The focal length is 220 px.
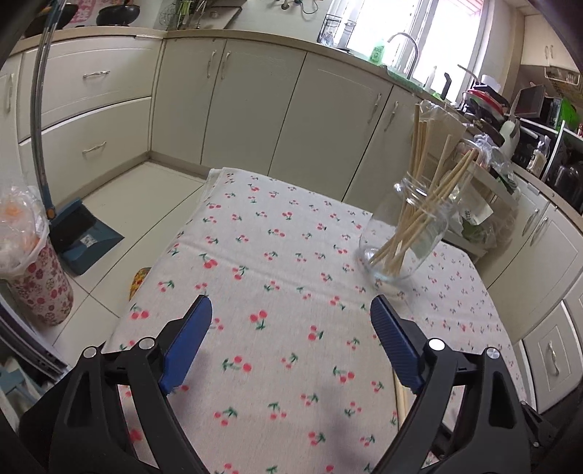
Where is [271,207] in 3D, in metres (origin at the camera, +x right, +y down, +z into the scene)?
(-0.024, -0.039, 0.292)

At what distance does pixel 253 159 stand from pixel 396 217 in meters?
0.933

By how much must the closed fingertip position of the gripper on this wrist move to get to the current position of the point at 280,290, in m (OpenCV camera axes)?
(-0.008, 0.012, 0.065)

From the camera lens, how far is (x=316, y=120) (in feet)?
2.805

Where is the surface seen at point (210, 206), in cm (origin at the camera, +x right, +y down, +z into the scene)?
(-9.4, -3.7, 25.3)

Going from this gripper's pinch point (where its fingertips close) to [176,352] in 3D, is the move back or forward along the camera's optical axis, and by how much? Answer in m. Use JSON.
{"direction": "back", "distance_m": 0.061}

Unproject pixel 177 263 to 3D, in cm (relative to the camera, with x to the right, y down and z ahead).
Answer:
(-9.7, 2.2, 17.7)

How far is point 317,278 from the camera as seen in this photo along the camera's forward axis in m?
0.222

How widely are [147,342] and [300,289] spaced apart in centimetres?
15.2

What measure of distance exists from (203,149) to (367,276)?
1070 mm

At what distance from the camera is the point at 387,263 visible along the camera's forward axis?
9.24 inches

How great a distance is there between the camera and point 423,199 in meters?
0.192

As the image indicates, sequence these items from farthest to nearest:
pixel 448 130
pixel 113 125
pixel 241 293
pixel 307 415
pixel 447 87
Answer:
pixel 447 87
pixel 113 125
pixel 448 130
pixel 241 293
pixel 307 415

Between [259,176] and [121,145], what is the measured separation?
1.016 metres

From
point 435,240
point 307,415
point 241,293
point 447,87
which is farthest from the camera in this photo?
point 447,87

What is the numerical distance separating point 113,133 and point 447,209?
48.67 inches

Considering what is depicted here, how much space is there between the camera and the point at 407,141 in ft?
2.616

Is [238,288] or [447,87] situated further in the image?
[447,87]

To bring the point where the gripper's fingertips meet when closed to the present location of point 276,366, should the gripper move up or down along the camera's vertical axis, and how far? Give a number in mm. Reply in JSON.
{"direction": "down", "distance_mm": 56}

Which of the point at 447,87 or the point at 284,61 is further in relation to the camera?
the point at 447,87

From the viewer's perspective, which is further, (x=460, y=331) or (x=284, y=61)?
(x=284, y=61)

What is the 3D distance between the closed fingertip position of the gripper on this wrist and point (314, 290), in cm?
8.3

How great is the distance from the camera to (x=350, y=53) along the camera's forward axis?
3.472ft

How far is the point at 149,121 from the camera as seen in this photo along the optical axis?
949 mm

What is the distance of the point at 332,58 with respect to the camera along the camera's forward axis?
67.8cm

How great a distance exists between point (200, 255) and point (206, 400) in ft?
0.414

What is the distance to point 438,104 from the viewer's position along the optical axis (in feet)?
2.169
